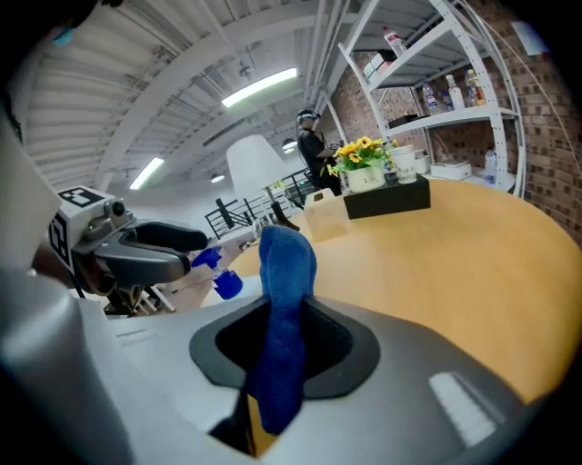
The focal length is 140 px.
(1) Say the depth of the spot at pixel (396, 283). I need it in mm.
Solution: 174 millimeters
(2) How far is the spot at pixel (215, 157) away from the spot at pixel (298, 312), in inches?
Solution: 201.0 inches
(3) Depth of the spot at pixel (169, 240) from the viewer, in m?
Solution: 0.137 meters
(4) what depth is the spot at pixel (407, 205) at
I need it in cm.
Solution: 31.0 centimeters
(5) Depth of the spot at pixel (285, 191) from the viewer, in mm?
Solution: 2589 millimeters
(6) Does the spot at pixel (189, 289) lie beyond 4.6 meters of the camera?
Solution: No
